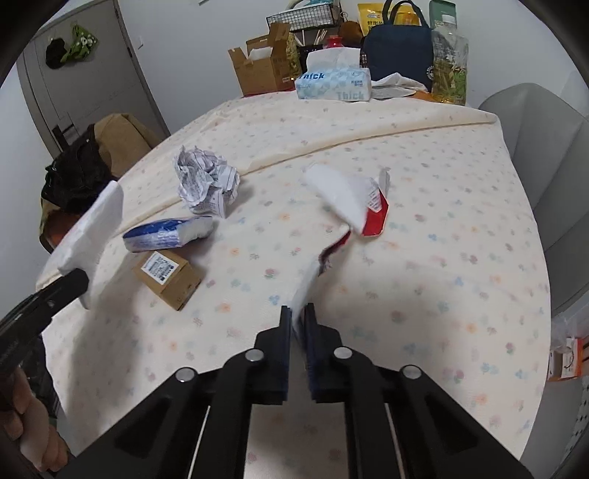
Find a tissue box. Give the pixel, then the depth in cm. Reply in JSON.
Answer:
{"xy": [333, 83], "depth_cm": 31.3}

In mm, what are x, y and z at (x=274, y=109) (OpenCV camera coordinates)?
(-35, -249, 336)

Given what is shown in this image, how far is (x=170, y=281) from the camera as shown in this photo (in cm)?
13.5

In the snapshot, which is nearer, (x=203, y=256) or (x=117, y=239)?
(x=203, y=256)

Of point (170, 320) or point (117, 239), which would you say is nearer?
point (170, 320)

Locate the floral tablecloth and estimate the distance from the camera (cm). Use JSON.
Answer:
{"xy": [441, 258], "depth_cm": 13.7}

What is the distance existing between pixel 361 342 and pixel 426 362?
0.042 metres

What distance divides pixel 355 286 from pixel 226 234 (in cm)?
11.5

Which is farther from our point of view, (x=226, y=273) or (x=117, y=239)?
(x=117, y=239)

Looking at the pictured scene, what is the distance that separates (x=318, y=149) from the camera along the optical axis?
0.247 metres

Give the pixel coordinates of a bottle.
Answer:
(449, 59)

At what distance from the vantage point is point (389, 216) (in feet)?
0.552

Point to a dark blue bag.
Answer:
(397, 51)

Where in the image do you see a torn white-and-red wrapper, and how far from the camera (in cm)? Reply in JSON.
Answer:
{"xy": [349, 206], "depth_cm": 14.4}

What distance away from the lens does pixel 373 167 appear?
21.0 centimetres

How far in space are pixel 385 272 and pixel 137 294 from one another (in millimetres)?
206

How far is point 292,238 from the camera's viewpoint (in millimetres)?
172

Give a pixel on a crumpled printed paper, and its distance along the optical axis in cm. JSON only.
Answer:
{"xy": [206, 184], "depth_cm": 18.1}

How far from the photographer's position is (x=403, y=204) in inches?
6.80

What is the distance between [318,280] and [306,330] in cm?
5.3

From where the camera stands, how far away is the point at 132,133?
1.484 ft

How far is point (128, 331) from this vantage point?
0.146 m

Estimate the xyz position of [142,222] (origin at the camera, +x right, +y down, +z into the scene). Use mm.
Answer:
(-189, -38, 234)
